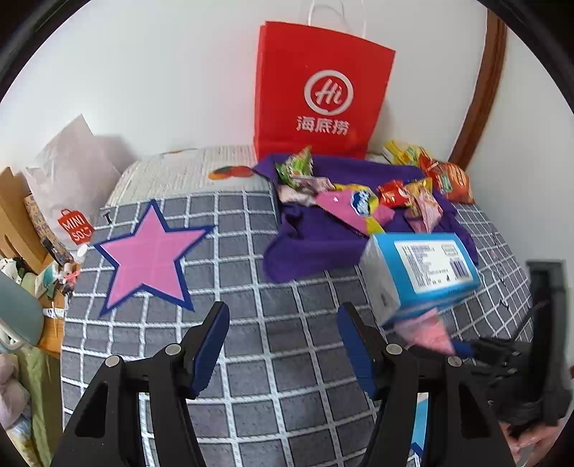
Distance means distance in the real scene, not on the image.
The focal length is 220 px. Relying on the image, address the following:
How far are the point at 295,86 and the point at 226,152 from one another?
207 millimetres

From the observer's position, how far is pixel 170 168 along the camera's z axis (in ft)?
1.215

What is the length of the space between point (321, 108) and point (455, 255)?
1.002ft

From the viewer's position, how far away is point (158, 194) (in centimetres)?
31.8

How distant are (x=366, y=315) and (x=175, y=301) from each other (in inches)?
8.21

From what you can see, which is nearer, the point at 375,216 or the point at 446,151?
the point at 375,216

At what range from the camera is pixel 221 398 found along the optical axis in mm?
157

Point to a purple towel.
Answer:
(316, 236)

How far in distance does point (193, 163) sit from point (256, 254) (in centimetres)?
25.9

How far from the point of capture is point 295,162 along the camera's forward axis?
0.306 metres

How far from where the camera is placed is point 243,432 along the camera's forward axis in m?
0.137

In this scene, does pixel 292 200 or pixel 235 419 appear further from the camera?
pixel 292 200

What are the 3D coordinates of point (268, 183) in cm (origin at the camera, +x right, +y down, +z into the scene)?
(-2.4, -10.8, 35.7)

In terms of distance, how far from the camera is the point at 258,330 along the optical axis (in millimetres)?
203

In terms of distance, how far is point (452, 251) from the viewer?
0.219 metres

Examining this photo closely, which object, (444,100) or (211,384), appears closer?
(211,384)

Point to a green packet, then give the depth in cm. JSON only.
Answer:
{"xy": [296, 169], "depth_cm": 30.3}

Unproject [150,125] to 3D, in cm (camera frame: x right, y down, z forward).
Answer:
(-28.5, -26.6, 35.7)

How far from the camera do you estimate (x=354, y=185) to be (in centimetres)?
27.8
